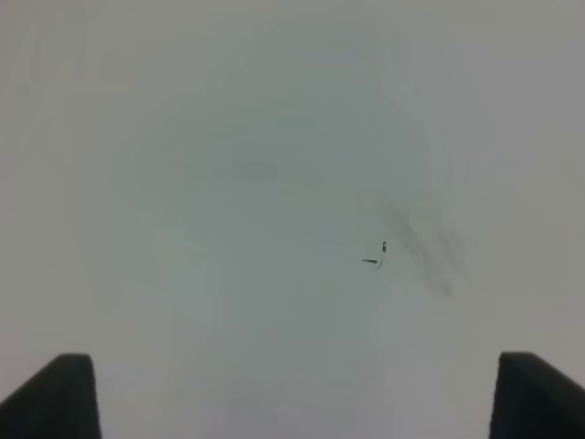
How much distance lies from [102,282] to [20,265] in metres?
0.049

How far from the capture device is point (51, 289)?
384mm

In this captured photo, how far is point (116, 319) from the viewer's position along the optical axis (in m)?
0.376

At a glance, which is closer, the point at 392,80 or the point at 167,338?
the point at 167,338

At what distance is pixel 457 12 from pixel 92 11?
11.25 inches

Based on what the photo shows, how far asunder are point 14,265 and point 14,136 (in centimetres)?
9.8

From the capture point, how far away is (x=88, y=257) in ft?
1.299

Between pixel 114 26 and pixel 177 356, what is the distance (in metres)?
0.268

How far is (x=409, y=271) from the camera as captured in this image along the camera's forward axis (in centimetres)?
40.6

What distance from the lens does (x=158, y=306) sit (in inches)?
15.03

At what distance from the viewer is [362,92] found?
1.590ft

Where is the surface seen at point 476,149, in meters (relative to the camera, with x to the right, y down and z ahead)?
(0.126, -0.048, 0.462)

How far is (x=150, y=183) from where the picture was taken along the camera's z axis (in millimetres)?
428

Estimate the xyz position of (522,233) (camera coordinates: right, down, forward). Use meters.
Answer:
(0.144, 0.009, 0.427)

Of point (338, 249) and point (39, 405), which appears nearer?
point (39, 405)

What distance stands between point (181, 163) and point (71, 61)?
12.4cm

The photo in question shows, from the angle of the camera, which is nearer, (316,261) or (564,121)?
(316,261)

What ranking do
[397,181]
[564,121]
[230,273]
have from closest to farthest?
[230,273] → [397,181] → [564,121]

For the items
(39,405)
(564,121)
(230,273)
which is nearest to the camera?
(39,405)

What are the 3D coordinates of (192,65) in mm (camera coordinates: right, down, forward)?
(-73, -112, 489)

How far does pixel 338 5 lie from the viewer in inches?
21.11

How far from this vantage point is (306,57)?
1.645ft

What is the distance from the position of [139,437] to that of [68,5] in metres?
0.476
